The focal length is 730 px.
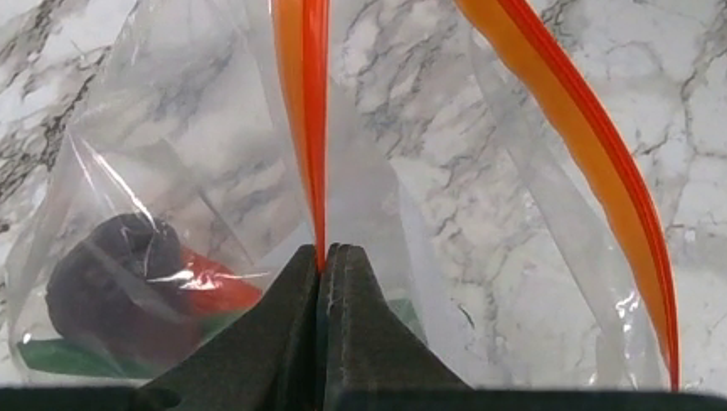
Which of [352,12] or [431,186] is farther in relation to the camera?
[352,12]

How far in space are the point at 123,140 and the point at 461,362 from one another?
19.1 centimetres

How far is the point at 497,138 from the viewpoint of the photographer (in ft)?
1.147

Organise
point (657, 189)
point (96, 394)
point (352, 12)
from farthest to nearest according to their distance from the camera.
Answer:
point (352, 12) → point (657, 189) → point (96, 394)

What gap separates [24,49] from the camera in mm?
369

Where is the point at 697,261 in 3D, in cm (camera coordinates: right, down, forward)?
(14.9, 2.5, 32.6)

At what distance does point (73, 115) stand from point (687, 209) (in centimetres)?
29.6

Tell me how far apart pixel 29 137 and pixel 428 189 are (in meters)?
0.194

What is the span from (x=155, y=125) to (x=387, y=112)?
114 millimetres

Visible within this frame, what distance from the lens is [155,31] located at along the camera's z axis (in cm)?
36.9

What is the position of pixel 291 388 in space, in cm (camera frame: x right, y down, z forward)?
(-0.8, 1.9, 7.9)

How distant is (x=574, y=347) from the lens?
31.3 centimetres

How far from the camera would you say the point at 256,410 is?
69mm

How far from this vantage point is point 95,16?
0.377 metres

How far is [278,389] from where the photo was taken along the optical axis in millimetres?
79

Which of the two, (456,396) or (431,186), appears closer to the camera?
(456,396)

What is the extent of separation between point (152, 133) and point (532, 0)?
0.679 ft

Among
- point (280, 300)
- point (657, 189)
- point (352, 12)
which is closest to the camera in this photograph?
point (280, 300)

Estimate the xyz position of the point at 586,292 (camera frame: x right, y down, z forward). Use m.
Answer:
(0.098, 0.038, 0.322)

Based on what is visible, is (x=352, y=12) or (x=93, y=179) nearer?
(x=93, y=179)

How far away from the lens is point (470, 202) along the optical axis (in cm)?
33.7

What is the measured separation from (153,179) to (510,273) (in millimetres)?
174

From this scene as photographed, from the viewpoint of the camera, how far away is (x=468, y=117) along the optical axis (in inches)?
13.93
